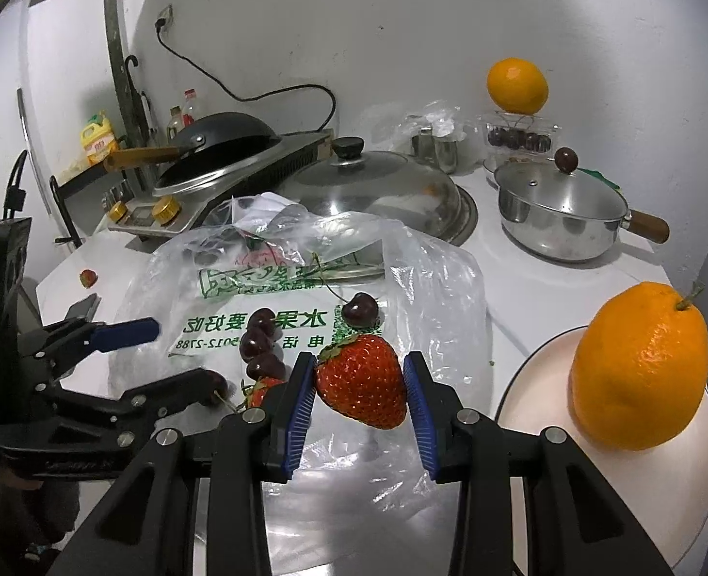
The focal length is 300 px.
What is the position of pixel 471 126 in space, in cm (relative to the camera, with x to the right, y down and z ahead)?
(21.2, -29.0, 45.3)

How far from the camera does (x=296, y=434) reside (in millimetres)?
79

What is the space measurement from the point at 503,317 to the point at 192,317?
301 mm

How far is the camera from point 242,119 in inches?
21.06

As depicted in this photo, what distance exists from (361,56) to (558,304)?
587 millimetres

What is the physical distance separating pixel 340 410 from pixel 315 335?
0.139 meters

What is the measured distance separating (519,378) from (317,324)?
166 millimetres

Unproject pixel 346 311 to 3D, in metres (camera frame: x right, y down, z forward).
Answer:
(-0.006, 0.019, 0.236)

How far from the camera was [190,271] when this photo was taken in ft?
0.882

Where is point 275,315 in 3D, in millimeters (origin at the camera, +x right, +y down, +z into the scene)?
(-73, 25, 271)

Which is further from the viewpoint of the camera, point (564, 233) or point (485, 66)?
point (485, 66)

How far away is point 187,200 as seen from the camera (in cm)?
36.0

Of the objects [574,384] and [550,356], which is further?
[550,356]

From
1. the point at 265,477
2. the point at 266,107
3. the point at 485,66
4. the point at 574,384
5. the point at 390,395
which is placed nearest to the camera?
the point at 265,477

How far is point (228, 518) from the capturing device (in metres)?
0.043

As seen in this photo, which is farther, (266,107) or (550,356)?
(266,107)

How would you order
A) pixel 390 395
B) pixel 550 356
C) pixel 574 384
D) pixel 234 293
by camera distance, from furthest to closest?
pixel 234 293
pixel 550 356
pixel 574 384
pixel 390 395

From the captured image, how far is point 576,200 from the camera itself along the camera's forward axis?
252 millimetres

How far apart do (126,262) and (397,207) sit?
482mm

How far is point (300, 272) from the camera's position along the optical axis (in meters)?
0.288

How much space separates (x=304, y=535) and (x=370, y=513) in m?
0.040

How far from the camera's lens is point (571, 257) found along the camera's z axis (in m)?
0.247

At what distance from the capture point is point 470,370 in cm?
14.2
